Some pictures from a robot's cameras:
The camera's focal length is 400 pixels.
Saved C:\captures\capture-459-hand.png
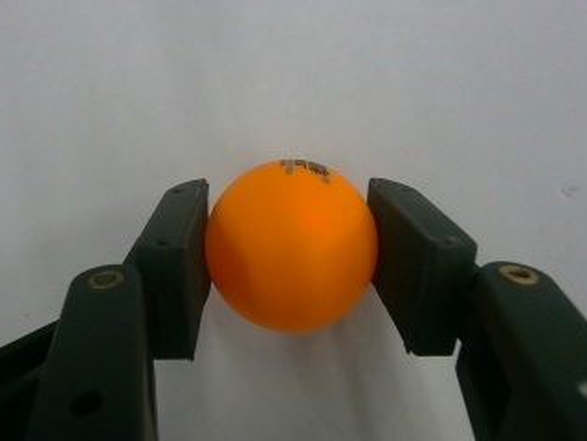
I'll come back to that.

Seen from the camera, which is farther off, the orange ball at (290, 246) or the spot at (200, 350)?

spot at (200, 350)

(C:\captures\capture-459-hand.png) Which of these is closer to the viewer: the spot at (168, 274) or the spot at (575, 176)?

spot at (168, 274)

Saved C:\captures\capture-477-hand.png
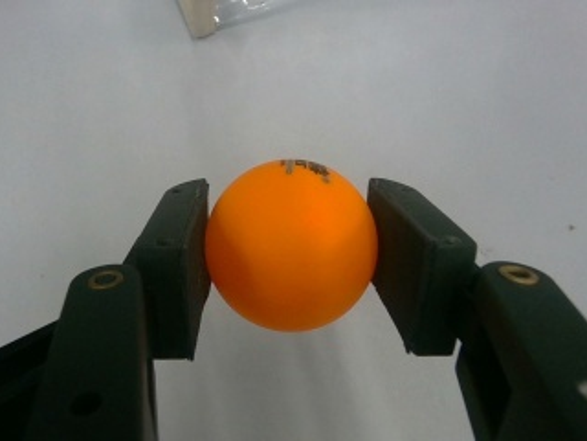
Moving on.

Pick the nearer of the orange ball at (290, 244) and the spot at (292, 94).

orange ball at (290, 244)

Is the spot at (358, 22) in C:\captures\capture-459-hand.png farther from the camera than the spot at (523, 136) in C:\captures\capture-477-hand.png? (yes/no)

no

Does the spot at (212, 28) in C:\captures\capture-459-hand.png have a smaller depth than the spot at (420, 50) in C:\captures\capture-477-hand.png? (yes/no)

yes

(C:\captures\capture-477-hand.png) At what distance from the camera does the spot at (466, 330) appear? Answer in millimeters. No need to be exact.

80

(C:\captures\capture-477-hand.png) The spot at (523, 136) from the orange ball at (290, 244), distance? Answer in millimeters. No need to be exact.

134

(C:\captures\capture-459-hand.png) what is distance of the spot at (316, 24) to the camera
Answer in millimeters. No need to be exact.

130

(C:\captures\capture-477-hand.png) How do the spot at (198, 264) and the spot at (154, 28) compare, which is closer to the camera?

spot at (198, 264)

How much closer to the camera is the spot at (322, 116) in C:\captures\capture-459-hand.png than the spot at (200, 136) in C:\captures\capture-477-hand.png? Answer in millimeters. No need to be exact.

49

